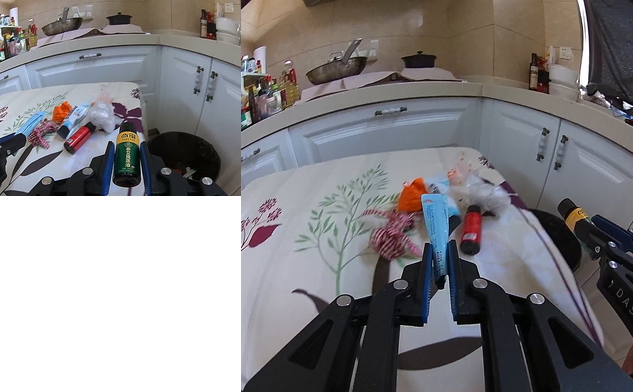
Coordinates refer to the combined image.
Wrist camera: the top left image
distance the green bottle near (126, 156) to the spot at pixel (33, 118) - 14.6 centimeters
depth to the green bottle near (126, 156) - 10.3 centimeters
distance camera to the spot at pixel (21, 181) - 14.0 centimeters
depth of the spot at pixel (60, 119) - 26.3 centimeters
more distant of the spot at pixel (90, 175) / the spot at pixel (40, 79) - the spot at pixel (40, 79)
